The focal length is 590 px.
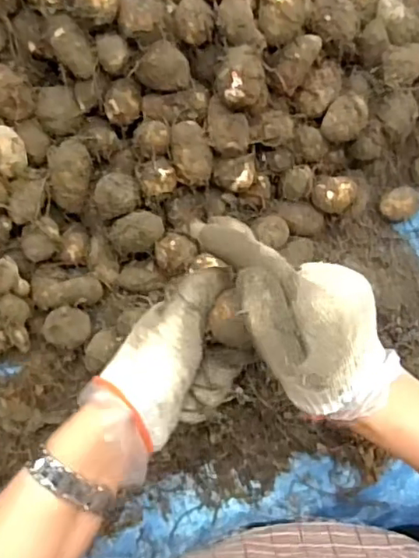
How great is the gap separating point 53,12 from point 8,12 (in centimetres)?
3.8

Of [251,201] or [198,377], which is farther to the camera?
[251,201]

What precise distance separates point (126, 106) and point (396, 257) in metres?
0.309

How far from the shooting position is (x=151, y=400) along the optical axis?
1.116 ft

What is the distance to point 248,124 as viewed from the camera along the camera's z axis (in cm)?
53.9

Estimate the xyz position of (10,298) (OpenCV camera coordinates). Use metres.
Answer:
(-0.187, 0.019, 0.561)

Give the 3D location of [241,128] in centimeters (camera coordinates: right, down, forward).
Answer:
(2.9, -13.5, 53.0)

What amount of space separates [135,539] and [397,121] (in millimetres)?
463

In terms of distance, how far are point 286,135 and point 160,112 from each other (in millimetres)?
119

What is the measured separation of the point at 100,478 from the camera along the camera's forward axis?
0.344m

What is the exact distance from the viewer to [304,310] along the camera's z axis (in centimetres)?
33.9

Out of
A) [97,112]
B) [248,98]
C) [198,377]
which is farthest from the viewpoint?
[97,112]

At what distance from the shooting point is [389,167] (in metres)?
0.610

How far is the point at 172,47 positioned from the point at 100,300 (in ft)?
0.810

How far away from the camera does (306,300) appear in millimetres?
340

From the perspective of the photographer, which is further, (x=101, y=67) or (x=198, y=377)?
(x=101, y=67)

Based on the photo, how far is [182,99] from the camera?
537 millimetres

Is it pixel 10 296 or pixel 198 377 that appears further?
pixel 10 296

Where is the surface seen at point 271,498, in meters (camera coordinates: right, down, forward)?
(0.058, 0.207, 0.540)

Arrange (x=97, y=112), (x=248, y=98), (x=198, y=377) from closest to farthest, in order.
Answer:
(x=198, y=377) → (x=248, y=98) → (x=97, y=112)

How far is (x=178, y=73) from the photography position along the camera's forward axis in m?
0.525

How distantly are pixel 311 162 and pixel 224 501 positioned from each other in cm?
33.8

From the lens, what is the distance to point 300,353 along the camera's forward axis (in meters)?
0.338
